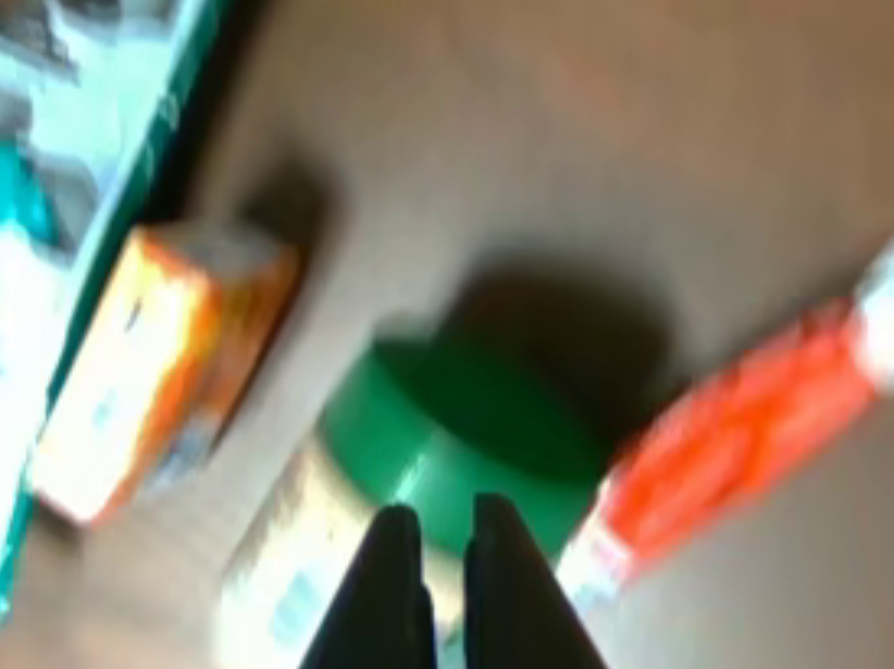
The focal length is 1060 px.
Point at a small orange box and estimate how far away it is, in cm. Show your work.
Location: (203, 275)
Edge pixels: (83, 521), (232, 224)
Size in pixels = √((232 − 83)² + (521 − 224)²) = 332 px
Actual size ≈ 8.8 cm
Distance = focal length × actual size / size in pixels = 1060 × 8.8 / 332 = 28.1 cm
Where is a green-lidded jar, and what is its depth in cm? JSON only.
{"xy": [442, 432], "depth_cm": 23.0}
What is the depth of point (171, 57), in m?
0.281
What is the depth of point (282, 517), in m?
0.247
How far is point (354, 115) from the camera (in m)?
0.297
